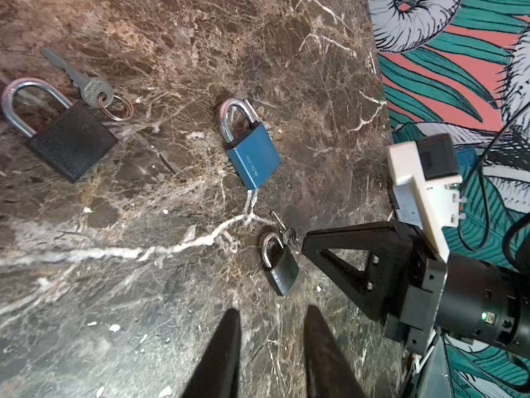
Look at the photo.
From the camera's perspective on the wrist, up or down to point at the dark padlock at x=70, y=136? Up
What is the lateral distance, with direction, from the gripper tips to the dark padlock at x=70, y=136? Left 10.1 cm
The dark padlock at x=70, y=136 — depth? 14.6 cm
